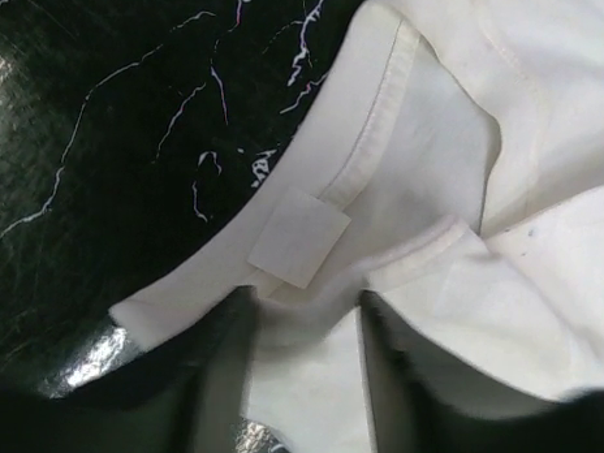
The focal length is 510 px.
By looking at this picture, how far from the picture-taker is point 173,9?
0.149 meters

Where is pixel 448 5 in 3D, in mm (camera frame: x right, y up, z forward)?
(51, 77, 176)

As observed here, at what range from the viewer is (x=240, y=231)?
172 mm

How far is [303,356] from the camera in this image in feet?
0.553

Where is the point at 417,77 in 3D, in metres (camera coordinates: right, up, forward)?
(0.042, 0.054, 0.184)

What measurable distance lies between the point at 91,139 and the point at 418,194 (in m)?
0.116

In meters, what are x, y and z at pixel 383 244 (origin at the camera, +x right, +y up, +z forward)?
(0.031, -0.007, 0.192)

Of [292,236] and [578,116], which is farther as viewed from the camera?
[578,116]

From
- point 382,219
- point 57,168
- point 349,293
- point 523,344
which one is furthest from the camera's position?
point 523,344

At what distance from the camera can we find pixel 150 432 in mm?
58

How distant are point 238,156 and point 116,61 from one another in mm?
45

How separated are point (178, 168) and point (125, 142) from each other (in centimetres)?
1.7

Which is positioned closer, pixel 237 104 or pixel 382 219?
pixel 237 104

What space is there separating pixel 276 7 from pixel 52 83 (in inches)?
2.75

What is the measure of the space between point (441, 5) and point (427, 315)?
0.109 m

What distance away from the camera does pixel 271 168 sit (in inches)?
6.73

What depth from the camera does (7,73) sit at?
0.137 metres

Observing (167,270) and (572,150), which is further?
(572,150)

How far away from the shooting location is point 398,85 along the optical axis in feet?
0.595

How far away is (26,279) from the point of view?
0.150 meters

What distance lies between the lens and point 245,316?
13.2cm

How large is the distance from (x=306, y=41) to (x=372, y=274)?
79mm

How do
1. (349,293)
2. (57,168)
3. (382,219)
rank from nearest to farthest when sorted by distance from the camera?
(57,168)
(349,293)
(382,219)
